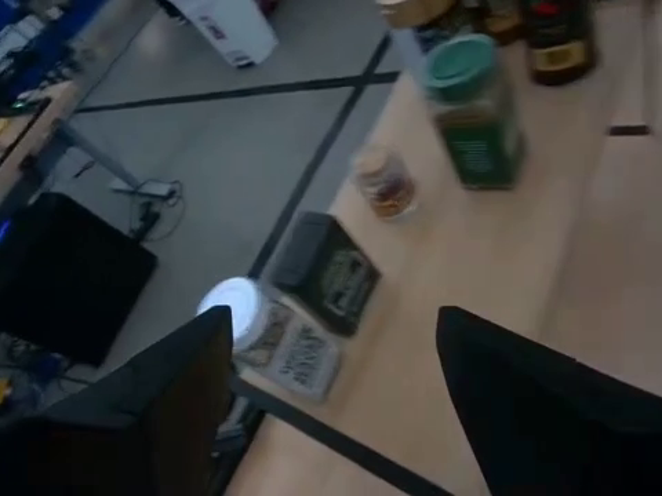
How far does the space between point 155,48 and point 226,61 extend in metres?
1.40

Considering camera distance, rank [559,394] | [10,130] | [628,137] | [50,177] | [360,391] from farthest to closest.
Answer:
[50,177]
[10,130]
[628,137]
[360,391]
[559,394]

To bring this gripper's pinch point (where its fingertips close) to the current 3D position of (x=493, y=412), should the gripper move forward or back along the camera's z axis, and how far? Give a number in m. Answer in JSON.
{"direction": "back", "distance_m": 0.025}

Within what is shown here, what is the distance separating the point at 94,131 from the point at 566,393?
13.898 ft

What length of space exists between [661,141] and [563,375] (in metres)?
0.49

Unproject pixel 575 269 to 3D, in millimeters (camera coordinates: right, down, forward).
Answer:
(226, 20, 432)

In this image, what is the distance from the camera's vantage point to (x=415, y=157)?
1.303ft

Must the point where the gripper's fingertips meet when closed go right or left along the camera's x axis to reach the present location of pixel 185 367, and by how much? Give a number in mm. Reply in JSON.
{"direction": "left", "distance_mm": 26}

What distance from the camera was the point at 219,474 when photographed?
1.575ft

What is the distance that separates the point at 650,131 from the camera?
46.8 cm

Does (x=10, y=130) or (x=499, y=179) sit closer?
(x=499, y=179)

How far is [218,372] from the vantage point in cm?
9.2

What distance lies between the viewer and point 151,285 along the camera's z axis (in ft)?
6.88

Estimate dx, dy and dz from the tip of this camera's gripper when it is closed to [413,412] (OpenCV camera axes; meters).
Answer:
(0.050, 0.084, 0.175)

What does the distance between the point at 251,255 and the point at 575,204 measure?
162.7cm

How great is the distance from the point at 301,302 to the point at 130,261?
1.96m

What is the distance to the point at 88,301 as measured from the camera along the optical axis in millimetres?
1872

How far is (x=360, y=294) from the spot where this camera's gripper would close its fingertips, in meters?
0.21

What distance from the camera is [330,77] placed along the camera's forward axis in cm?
228.7

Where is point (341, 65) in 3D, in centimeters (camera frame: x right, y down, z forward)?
(4.8, -93.1, 229.0)

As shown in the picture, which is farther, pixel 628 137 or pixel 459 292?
pixel 628 137

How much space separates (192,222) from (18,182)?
847mm

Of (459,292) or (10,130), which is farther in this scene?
(10,130)

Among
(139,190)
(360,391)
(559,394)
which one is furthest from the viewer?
(139,190)

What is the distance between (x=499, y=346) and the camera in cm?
8.5

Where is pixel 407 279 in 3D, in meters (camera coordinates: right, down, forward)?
(0.056, 0.023, 0.337)

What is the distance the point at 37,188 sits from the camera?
6.810 ft
